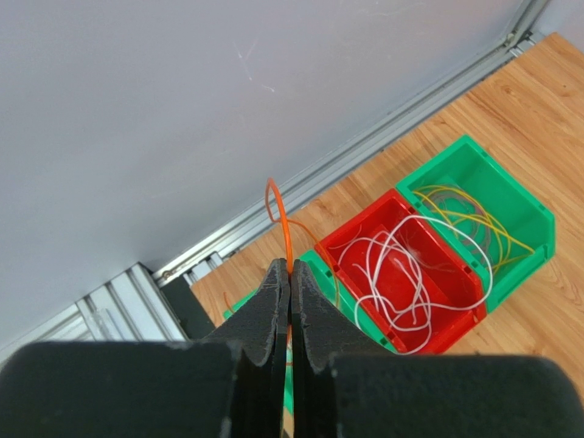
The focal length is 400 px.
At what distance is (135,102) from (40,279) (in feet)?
0.774

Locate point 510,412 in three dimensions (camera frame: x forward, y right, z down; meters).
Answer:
(0.030, 0.017, 0.015)

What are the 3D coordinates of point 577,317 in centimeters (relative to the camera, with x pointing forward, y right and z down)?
(48.2, 35.4, 12.2)

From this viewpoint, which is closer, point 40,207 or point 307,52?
point 40,207

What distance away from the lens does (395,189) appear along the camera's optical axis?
46.4 centimetres

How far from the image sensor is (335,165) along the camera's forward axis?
59.2cm

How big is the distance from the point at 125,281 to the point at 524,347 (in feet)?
1.646

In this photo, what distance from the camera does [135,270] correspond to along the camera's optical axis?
0.513m

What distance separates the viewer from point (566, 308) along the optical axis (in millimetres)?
487

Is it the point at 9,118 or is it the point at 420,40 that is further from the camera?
the point at 420,40

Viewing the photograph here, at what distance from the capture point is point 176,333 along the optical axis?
0.483 meters

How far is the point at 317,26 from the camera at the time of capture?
0.370 m

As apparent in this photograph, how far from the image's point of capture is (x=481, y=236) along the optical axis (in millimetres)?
519

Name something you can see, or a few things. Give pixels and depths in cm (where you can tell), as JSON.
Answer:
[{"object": "red bin", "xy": [447, 333], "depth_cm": 43.5}, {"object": "thin orange cable", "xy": [286, 235]}]

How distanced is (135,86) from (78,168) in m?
0.087

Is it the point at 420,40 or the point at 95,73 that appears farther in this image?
the point at 420,40

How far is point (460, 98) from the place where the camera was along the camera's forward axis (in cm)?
60.2

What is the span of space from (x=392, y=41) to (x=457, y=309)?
0.327m
